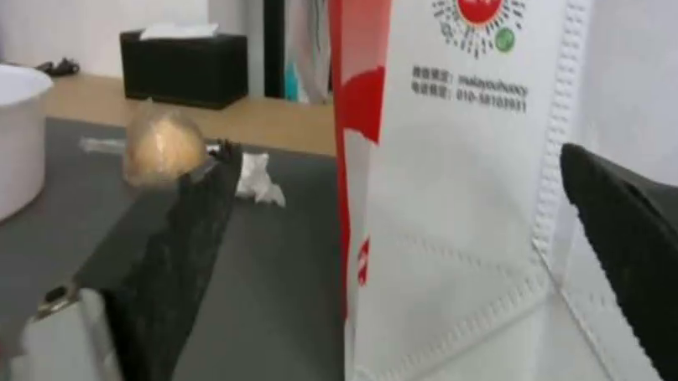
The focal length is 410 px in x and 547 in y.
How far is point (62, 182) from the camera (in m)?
0.481
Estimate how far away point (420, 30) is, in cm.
21.1
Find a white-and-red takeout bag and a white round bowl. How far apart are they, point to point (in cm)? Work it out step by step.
White-and-red takeout bag: at (474, 135), depth ≈ 20.5 cm
White round bowl: at (1, 141), depth ≈ 38.5 cm
Offset in the image plane ≈ 40.5 cm
Depth offset = 38.5 - 20.5 = 18.0 cm
Straight-line distance = √(offset in the image plane² + depth offset²) = √(40.5² + 18.0²) = 44.3 cm
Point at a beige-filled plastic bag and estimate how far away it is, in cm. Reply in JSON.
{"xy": [163, 146], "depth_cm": 48.6}
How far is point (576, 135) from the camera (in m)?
0.189
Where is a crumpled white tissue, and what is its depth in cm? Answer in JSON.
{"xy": [257, 178], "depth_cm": 47.4}
